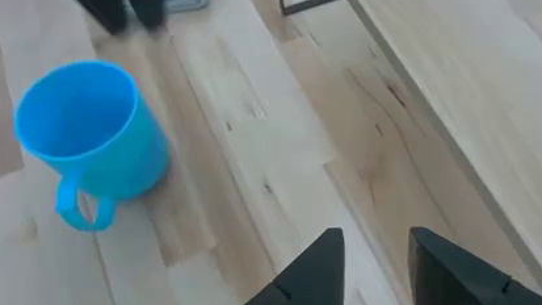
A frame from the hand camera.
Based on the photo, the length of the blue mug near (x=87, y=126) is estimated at 11.0 cm.
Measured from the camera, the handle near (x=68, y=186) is 29.0 cm away.
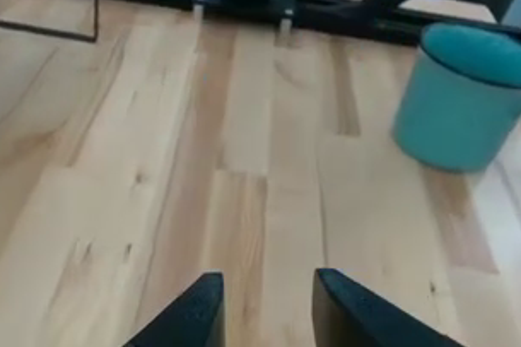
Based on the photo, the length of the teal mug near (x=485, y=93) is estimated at 13.3 cm.
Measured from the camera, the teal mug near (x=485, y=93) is 43.7 cm away.
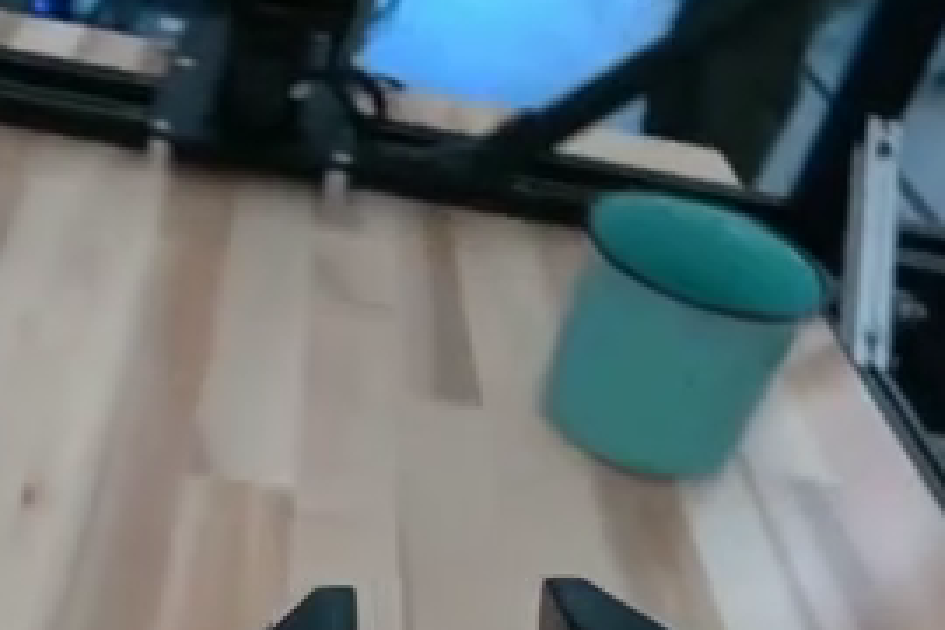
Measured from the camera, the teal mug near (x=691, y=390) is 48.9 cm away.
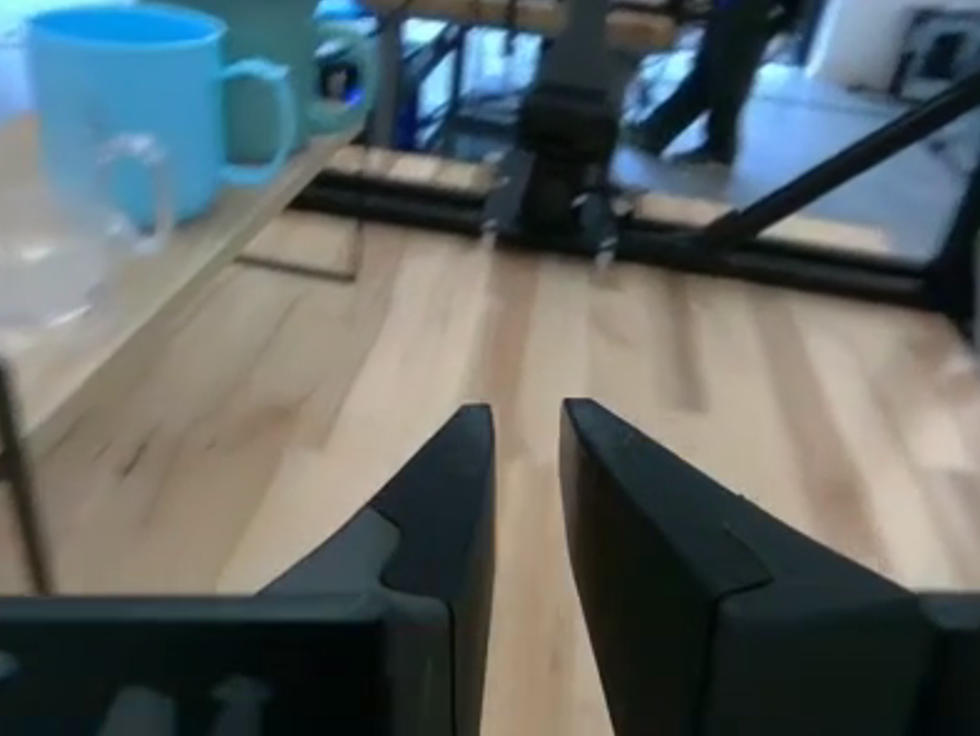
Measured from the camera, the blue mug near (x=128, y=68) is 33.2 cm away.
